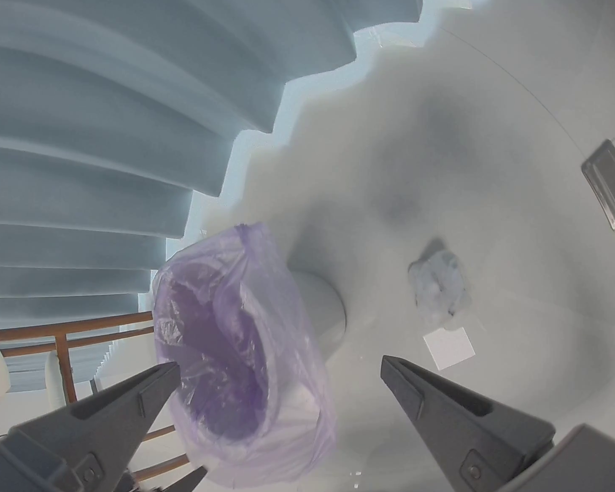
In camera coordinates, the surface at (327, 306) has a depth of 351 millimeters.
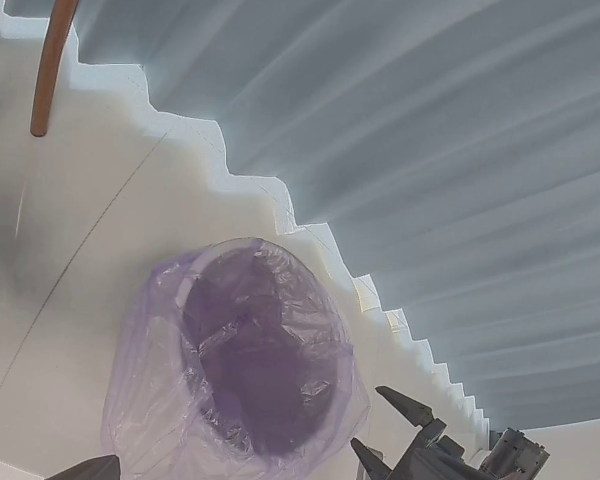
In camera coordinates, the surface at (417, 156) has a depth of 588 millimeters.
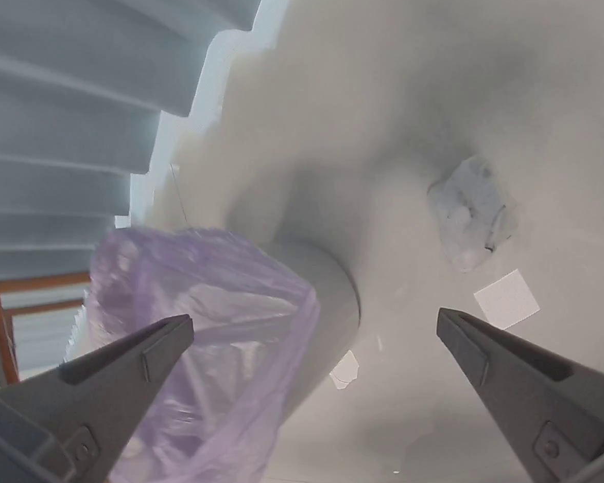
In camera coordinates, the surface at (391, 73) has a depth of 266 millimeters.
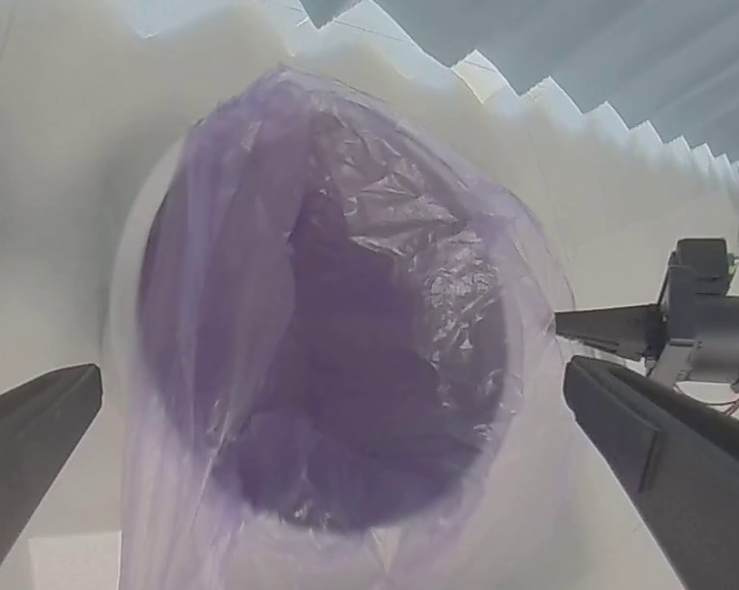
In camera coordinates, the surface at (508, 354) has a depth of 305 millimeters.
